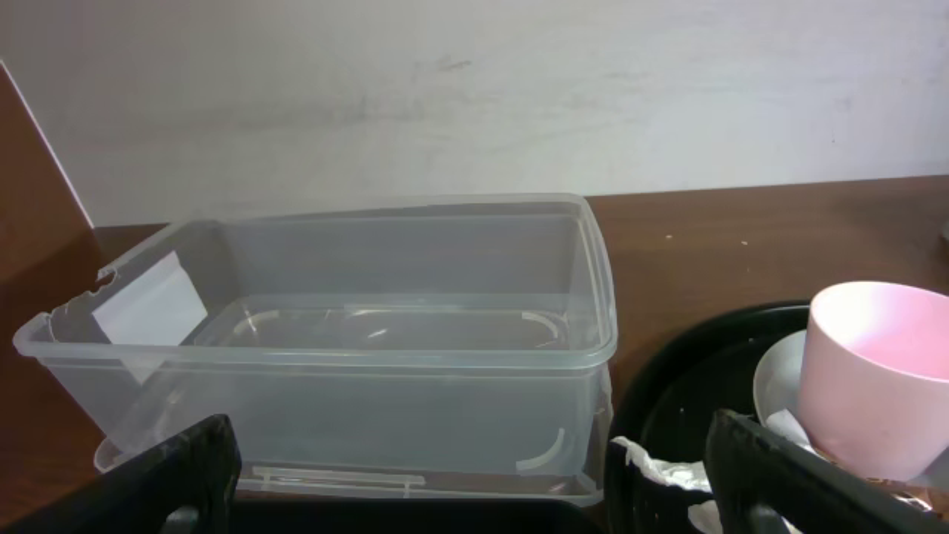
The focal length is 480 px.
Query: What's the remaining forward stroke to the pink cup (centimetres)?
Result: 10.1
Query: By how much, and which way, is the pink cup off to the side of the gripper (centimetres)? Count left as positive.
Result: -18.1
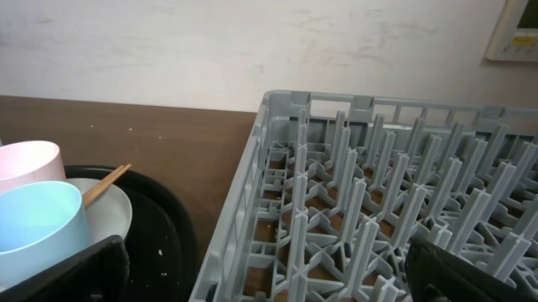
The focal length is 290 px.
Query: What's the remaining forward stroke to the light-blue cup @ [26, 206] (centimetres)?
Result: 12.7
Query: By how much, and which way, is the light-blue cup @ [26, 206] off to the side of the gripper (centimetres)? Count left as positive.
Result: 20.3
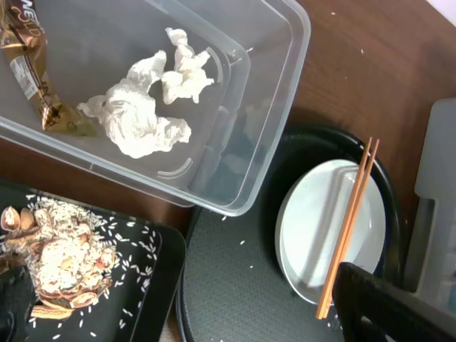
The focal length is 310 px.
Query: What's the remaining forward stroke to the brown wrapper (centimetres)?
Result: 18.2
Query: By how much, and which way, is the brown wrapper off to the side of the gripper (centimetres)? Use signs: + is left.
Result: 12.3
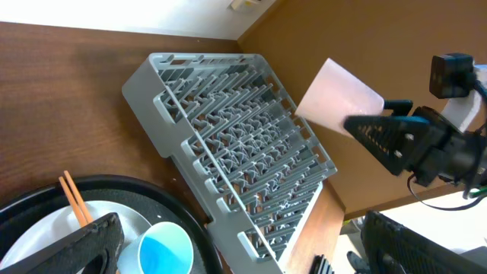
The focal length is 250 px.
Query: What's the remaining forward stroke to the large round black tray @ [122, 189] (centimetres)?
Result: 24.3
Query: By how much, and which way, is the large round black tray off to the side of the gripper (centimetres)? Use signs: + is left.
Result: 19.2
